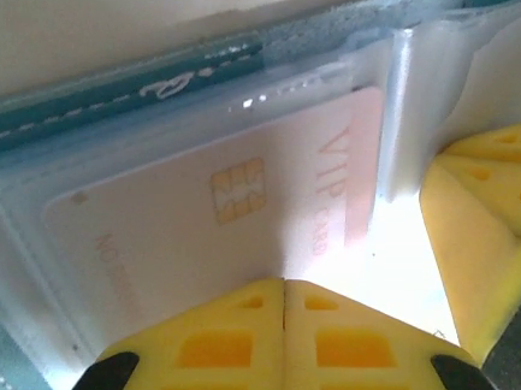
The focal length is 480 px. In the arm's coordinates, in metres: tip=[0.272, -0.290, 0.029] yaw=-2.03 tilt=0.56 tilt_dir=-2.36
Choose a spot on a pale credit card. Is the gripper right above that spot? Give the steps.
Pale credit card: at (268, 199)
Where the gripper would land: (270, 282)
Offset right in the image ≈ 0.001 m
Offset up in the image ≈ 0.023 m
Image right, in the arm's axes = (cos(yaw), sin(yaw)) = (cos(-2.03), sin(-2.03)) = (-0.443, -0.896)
Image up, in the arm's axes = (-sin(yaw), cos(yaw)) = (0.896, -0.443)
Move = offset right × image right + offset up × image up = 0.001 × (-0.443, -0.896) + 0.023 × (0.896, -0.443) = (0.020, -0.011) m
New position = tip + move = (0.272, -0.290) + (0.020, -0.011) = (0.292, -0.301) m
Distance to move = √(0.020² + (-0.011)²) = 0.023 m
Lined up (within 0.02 m)? 0.023 ≥ 0.02, so no
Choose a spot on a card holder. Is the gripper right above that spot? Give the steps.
Card holder: at (437, 60)
Where the gripper would land: (270, 282)
Offset right in the image ≈ 0.038 m
Offset up in the image ≈ 0.040 m
Image right, in the arm's axes = (cos(yaw), sin(yaw)) = (cos(-2.03), sin(-2.03)) = (-0.443, -0.896)
Image up, in the arm's axes = (-sin(yaw), cos(yaw)) = (0.896, -0.443)
Move = offset right × image right + offset up × image up = 0.038 × (-0.443, -0.896) + 0.040 × (0.896, -0.443) = (0.019, -0.052) m
New position = tip + move = (0.272, -0.290) + (0.019, -0.052) = (0.291, -0.342) m
Distance to move = √(0.019² + (-0.052)²) = 0.055 m
Lined up (within 0.02 m)? 0.055 ≥ 0.02, so no
